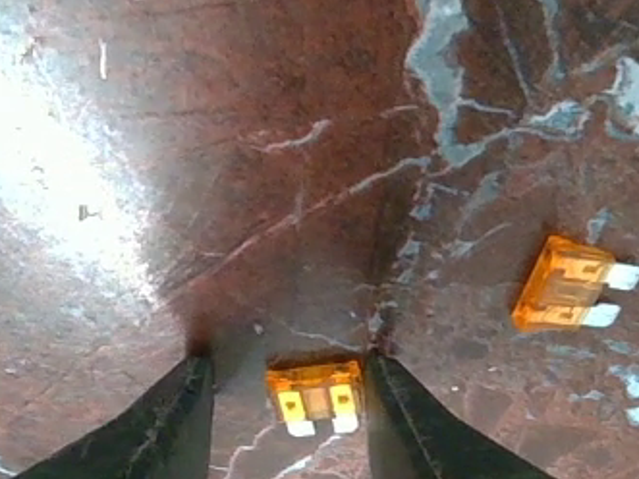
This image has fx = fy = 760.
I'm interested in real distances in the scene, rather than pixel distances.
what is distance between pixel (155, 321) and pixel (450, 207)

~5.8 centimetres

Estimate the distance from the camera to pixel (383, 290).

~13.9 centimetres

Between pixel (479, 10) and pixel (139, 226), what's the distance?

~6.5 centimetres

